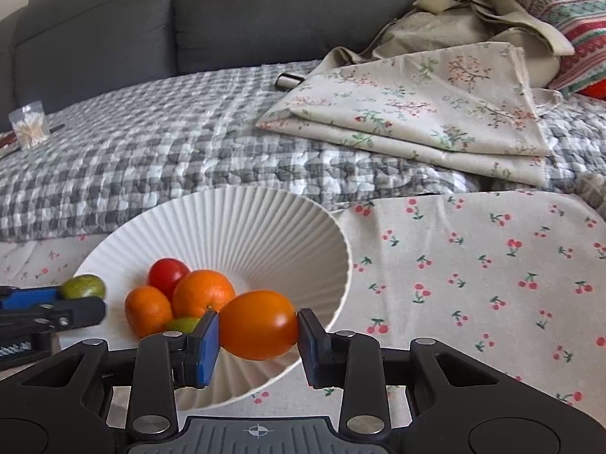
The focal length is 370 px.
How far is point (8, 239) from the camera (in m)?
0.43
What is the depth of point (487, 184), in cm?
29.5
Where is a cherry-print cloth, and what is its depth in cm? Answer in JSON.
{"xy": [479, 273], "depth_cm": 23.1}
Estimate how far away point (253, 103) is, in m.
0.48
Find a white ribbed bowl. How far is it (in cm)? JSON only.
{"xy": [258, 224], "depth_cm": 30.2}
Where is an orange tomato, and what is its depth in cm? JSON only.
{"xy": [258, 324], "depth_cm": 12.6}
